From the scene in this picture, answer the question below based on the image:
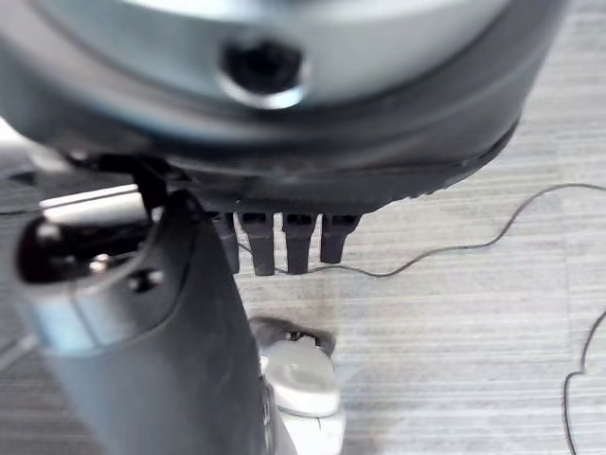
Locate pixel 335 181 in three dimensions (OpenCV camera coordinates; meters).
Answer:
(0.008, -0.013, 0.069)

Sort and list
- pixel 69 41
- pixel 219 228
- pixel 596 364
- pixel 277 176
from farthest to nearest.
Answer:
1. pixel 596 364
2. pixel 219 228
3. pixel 277 176
4. pixel 69 41

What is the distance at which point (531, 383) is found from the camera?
537 millimetres

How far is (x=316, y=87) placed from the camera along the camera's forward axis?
0.05 metres

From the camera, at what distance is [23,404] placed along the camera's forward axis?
74.0cm

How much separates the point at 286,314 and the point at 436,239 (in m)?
0.34

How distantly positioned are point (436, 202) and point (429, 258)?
0.381 ft

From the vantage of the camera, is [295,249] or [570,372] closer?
[295,249]

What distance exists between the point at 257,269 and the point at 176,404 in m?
0.12

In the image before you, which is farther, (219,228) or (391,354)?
(391,354)

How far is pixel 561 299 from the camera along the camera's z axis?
54.0cm

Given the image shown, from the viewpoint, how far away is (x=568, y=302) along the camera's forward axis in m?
0.54

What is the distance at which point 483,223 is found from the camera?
564 millimetres

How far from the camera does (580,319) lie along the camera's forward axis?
53.4 cm

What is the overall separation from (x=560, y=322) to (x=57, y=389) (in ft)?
3.83

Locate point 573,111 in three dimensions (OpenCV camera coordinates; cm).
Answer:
(53.7, -24.7, 55.2)

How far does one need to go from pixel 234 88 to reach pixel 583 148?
2.531ft

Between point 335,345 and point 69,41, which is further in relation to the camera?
point 335,345

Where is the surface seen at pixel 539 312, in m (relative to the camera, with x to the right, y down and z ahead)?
(0.457, 0.145, 0.543)

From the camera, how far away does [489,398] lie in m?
0.54

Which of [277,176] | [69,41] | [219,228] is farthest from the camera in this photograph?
[219,228]

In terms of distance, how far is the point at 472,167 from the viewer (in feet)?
0.24

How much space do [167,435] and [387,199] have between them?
0.08 m
